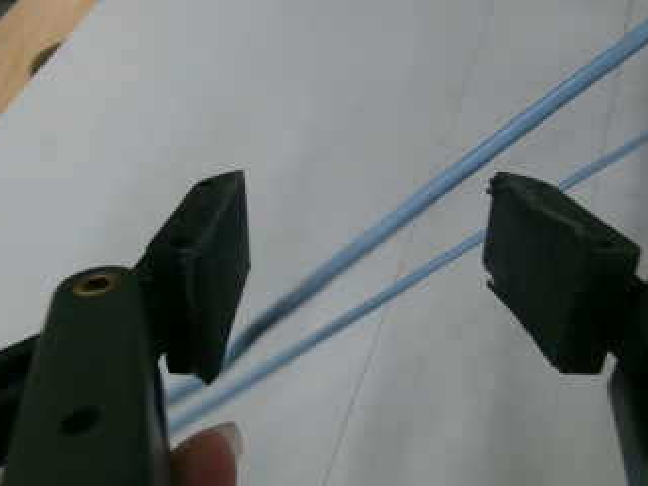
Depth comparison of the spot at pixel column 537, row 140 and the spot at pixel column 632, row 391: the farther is the spot at pixel column 537, row 140.
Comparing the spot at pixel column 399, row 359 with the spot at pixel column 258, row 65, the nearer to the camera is the spot at pixel column 399, row 359.
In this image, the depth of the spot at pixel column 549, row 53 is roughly 11.5 inches.
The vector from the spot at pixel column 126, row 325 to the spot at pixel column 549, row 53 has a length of 12.7 inches.
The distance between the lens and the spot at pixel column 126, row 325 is 2.6 inches.
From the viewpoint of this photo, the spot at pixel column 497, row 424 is 8.0 inches away.
